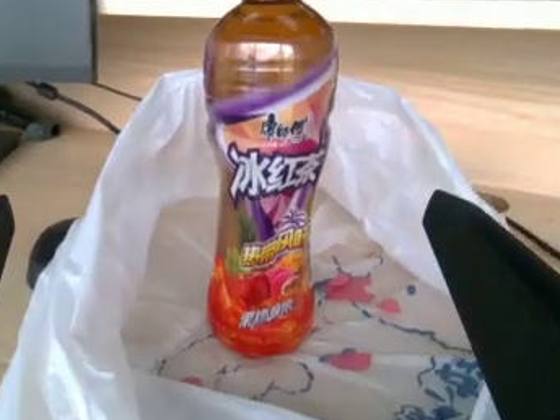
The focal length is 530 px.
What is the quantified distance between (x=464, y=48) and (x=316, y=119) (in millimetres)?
297

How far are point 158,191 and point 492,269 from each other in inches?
11.08

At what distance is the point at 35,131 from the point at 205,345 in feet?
1.395

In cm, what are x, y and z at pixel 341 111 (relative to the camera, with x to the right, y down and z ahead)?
(3.7, -6.2, 35.2)

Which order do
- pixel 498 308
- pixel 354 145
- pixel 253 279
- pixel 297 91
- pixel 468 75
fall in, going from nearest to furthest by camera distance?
pixel 498 308 → pixel 297 91 → pixel 253 279 → pixel 354 145 → pixel 468 75

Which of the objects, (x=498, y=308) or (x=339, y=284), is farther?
(x=339, y=284)

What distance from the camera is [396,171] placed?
363 mm

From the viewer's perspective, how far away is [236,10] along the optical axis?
251 millimetres

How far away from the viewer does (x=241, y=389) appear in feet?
0.945

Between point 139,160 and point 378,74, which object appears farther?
point 378,74

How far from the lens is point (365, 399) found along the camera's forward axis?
291 millimetres

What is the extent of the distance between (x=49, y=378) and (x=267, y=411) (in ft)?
0.354

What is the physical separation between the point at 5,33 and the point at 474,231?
0.499 meters

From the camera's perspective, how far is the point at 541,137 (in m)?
0.519

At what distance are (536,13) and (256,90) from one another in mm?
242

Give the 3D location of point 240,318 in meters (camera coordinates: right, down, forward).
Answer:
(-0.023, 0.061, 0.300)

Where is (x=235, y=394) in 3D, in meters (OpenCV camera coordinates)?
(-0.024, 0.100, 0.283)

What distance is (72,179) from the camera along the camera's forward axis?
52.3 centimetres

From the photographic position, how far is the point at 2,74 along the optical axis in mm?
485

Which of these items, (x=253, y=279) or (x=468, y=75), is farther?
(x=468, y=75)

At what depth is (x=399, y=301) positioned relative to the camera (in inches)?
14.45

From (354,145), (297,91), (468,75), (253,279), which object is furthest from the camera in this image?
(468,75)

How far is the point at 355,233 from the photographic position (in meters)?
0.398
